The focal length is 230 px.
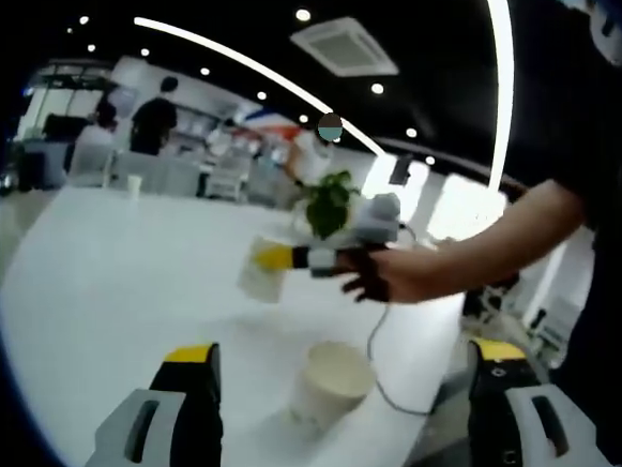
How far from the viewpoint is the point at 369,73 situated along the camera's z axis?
83.09 inches

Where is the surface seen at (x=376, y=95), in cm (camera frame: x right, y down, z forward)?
(101.4, -233.3, 321.4)

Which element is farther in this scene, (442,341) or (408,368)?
(442,341)

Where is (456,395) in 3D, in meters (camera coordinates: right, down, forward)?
(0.246, 0.283, 0.261)

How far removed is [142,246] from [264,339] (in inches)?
14.79

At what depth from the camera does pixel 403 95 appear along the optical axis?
2879mm

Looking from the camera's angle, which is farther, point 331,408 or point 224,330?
point 224,330

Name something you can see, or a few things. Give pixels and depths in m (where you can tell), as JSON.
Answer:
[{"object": "thin cable", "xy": [369, 344]}, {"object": "white table", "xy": [111, 295]}, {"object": "green plant", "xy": [329, 201], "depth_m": 0.847}, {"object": "white paper cup", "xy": [331, 386], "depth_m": 0.150}]

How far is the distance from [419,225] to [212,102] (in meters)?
5.383

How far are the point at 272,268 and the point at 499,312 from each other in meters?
3.163

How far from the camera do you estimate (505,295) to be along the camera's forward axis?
6.675ft

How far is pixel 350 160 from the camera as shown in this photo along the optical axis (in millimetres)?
6019

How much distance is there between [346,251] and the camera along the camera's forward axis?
278 millimetres

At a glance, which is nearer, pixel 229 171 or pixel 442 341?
pixel 442 341

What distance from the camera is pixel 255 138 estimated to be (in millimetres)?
4838

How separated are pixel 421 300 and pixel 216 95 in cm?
533.3

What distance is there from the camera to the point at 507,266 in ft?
0.651

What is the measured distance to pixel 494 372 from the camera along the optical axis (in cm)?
5.4
